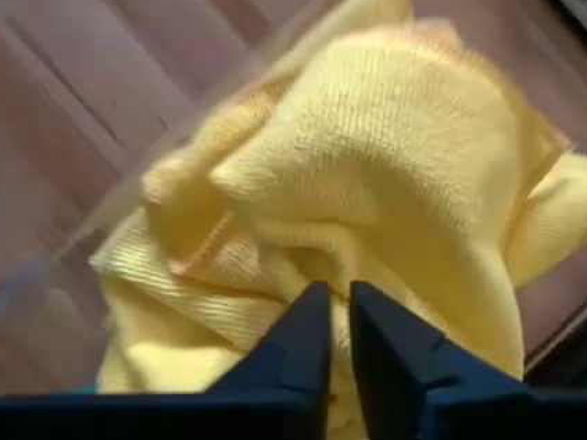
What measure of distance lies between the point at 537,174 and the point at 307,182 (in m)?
0.102

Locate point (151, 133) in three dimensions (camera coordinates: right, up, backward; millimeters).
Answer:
(-80, 48, -254)

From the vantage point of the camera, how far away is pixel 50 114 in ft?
0.830

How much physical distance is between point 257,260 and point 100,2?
0.187 m

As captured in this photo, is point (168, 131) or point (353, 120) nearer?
point (353, 120)

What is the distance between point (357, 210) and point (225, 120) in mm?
62

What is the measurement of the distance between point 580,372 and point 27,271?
330 millimetres

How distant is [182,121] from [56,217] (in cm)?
9.1

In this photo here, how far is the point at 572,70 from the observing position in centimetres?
25.2

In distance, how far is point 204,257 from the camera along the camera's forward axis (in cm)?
16.3

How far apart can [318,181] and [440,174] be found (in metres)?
0.038

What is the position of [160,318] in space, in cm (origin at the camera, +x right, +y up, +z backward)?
(-5.1, -3.8, -17.2)

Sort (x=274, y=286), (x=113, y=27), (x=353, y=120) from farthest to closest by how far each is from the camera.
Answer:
(x=113, y=27) → (x=274, y=286) → (x=353, y=120)

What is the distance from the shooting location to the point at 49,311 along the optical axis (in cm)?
26.2

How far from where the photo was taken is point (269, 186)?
135mm

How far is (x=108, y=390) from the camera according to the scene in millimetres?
181

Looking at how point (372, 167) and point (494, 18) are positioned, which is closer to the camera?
point (372, 167)

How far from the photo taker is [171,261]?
0.549 feet

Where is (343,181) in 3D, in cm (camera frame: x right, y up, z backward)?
(1.5, 1.2, -13.7)

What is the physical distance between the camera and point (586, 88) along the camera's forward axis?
0.253 m

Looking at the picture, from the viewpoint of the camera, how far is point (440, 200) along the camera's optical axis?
0.447 feet

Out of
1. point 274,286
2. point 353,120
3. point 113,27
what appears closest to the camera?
point 353,120

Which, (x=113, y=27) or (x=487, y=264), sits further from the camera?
(x=113, y=27)
